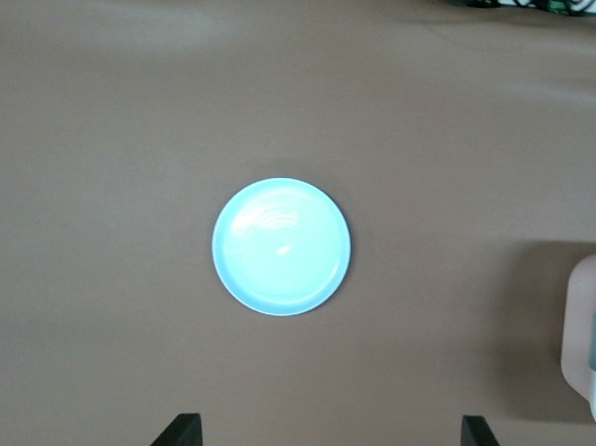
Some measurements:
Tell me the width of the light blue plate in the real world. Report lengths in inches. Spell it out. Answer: seven inches
